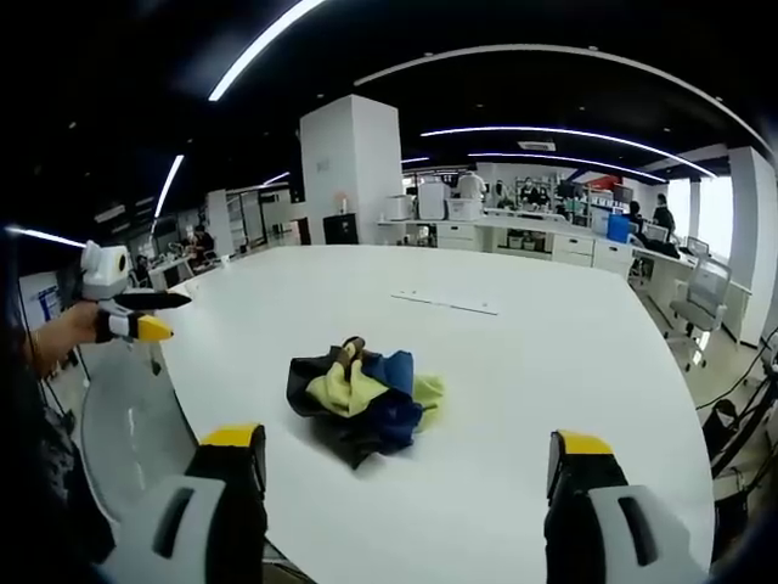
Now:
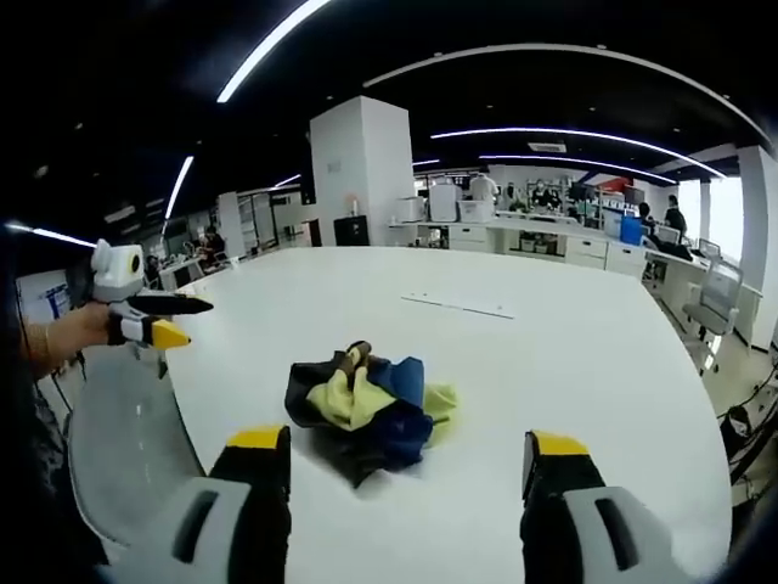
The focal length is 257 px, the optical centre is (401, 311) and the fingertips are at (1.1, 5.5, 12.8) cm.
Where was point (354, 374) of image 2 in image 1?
[350, 366]
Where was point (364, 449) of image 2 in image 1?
[361, 433]
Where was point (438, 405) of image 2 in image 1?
[426, 394]
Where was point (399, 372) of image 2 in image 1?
[390, 364]
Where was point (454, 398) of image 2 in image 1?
[441, 388]
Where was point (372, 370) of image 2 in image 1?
[366, 363]
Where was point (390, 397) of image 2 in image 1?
[383, 386]
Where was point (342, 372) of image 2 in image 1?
[339, 365]
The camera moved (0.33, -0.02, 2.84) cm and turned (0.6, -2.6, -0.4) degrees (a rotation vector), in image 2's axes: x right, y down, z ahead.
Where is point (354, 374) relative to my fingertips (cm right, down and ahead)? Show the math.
In image 1: (350, 366)
Lens distortion: small
Without the rotation = (350, 366) rotated by (-0.6, 2.6, 0.4) degrees = (362, 368)
Shift in x = 362 - 354 = 8 px, too small to triangulate
Depth by eye ≈ 28.0 cm
Right of the camera ≈ -5.3 cm
Down from the camera ≈ 7.1 cm
Offset = (right, down, depth) - fingertips = (-5.3, 7.1, 28.0) - (1.1, 5.5, 12.8) = (-6.4, 1.6, 15.2) cm
Between the fingers? no
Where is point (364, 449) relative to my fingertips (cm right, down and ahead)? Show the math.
In image 1: (361, 433)
Lens distortion: too large to triangulate
Depth by eye ≈ 22.5 cm
Right of the camera ≈ -3.7 cm
Down from the camera ≈ 13.6 cm
Offset = (right, down, depth) - fingertips = (-3.7, 13.6, 22.5) - (1.1, 5.5, 12.8) = (-4.8, 8.1, 9.7) cm
Between the fingers? no
